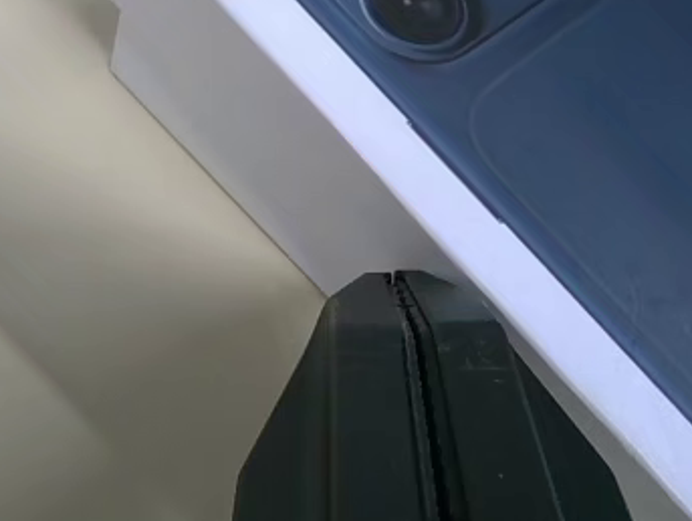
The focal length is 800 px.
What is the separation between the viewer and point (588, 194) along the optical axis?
0.099 m

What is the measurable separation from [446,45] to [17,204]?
0.069 meters

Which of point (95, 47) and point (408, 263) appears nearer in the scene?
point (408, 263)

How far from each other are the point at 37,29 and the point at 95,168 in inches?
1.04

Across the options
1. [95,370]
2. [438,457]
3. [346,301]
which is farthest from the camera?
[95,370]

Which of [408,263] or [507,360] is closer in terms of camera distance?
[507,360]

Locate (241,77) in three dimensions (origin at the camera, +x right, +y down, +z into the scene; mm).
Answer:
(-14, -24, 104)

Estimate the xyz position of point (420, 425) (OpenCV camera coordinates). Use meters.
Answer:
(0.006, 0.014, 0.067)

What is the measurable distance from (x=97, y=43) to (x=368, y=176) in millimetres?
63

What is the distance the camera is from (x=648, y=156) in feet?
0.344

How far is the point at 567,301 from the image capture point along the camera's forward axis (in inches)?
3.64

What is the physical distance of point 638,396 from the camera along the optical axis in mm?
90

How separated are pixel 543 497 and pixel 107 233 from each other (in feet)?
0.281

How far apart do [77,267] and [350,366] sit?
6.6 centimetres

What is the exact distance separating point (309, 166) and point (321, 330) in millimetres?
31

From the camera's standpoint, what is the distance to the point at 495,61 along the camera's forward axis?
10.4 centimetres

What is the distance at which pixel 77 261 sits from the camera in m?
0.121

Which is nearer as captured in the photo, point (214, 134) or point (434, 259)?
point (434, 259)

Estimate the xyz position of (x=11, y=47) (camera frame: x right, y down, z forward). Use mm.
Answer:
(-54, -34, 125)

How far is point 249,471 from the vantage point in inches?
2.70

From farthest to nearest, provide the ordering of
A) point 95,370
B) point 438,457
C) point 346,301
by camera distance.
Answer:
point 95,370
point 346,301
point 438,457

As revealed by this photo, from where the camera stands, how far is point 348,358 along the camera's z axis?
72mm

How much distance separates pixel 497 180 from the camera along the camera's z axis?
0.097 meters
